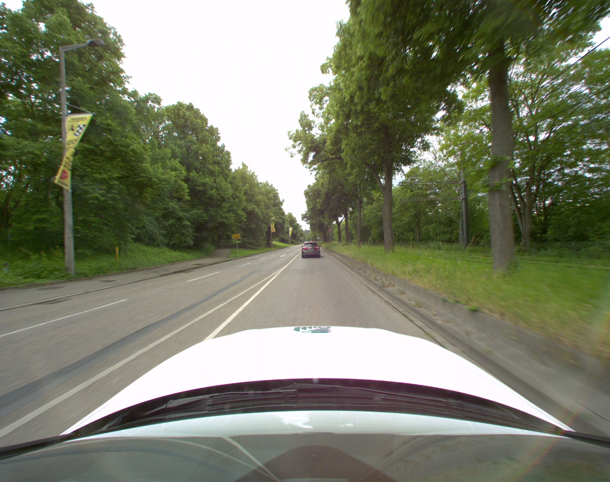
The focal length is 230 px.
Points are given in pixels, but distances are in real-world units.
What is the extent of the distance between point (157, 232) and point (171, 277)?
13.6m

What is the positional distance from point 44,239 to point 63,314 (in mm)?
14762

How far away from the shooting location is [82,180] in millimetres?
14277

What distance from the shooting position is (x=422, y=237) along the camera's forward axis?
3687 cm

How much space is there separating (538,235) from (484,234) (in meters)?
6.34

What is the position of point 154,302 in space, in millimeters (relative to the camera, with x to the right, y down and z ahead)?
(-4119, 1642, 6061)

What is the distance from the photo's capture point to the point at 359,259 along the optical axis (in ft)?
39.8

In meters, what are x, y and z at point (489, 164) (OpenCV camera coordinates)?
(4.17, -1.71, 5.29)

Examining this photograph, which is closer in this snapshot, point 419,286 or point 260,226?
point 419,286

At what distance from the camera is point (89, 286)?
9503mm

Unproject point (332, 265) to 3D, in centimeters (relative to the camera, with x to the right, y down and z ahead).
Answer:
(149, 159, 1443)

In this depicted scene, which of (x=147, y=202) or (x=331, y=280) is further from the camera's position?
(x=147, y=202)

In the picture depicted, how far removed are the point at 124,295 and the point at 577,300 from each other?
10.5 m

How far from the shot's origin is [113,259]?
46.4 feet

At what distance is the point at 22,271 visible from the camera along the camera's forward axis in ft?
33.3

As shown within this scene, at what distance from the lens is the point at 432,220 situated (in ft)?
122

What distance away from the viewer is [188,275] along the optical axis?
39.8 feet

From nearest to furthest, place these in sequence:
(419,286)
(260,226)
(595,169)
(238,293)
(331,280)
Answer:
1. (419,286)
2. (238,293)
3. (331,280)
4. (595,169)
5. (260,226)

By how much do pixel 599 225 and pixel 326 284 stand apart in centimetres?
2008

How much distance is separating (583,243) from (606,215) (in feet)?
8.33

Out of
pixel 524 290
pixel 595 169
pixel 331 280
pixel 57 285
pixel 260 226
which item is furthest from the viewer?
pixel 260 226

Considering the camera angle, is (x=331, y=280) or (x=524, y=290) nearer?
(x=524, y=290)

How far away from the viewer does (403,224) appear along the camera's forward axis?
43.7 m
